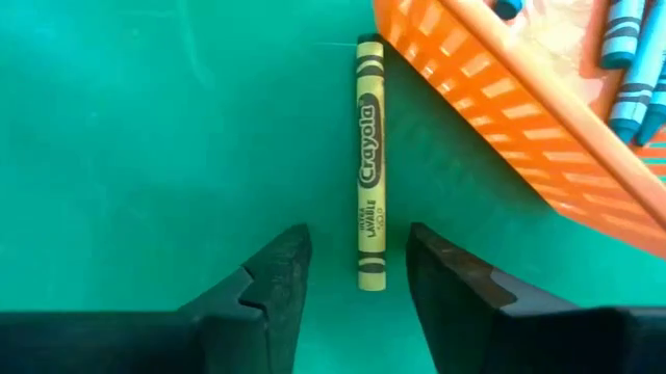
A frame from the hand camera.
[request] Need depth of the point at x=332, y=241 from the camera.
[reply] About 4.3 inches
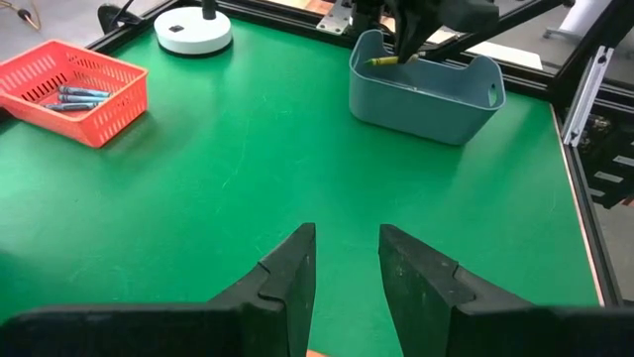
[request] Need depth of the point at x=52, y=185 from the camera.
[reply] About 13.7 inches
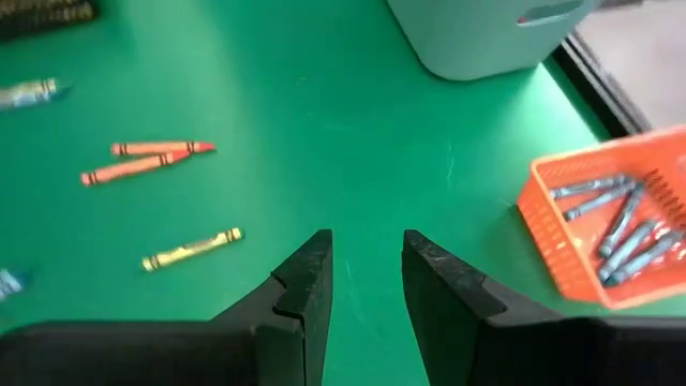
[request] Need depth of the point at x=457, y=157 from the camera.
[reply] About 13.0 inches
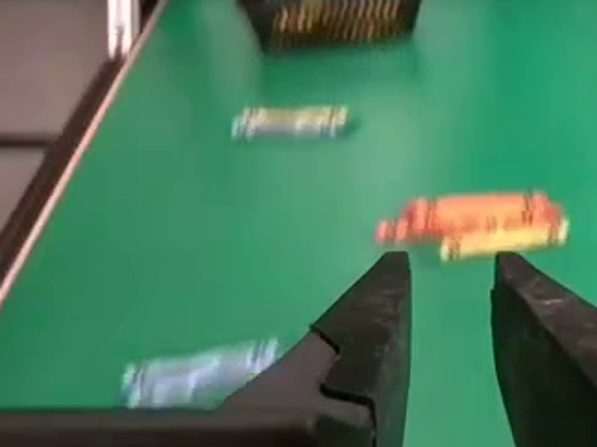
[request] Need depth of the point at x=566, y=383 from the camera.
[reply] About 2.7 inches
